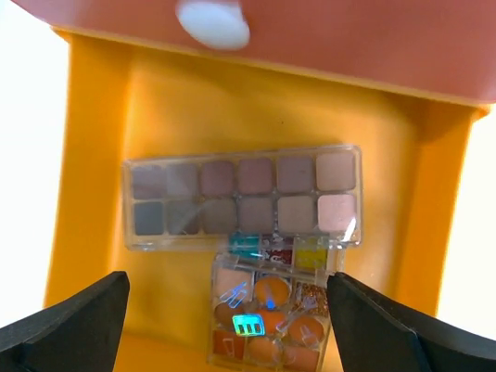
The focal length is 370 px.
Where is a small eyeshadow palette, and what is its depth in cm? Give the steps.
Location: (186, 203)
Edge pixels: (123, 203), (360, 195)
Size in pixels = √((360 - 123)² + (203 - 195)²) = 237 px
Actual size ≈ 12.8 cm
Depth = focal length × actual size / size in pixels = 370 × 12.8 / 237 = 20.0 cm
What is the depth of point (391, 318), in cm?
9.5
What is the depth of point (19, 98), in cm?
24.5
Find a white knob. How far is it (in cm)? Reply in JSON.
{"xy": [218, 23], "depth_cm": 11.3}
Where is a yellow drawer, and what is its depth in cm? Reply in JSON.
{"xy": [144, 102], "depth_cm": 21.9}
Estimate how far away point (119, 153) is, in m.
0.217
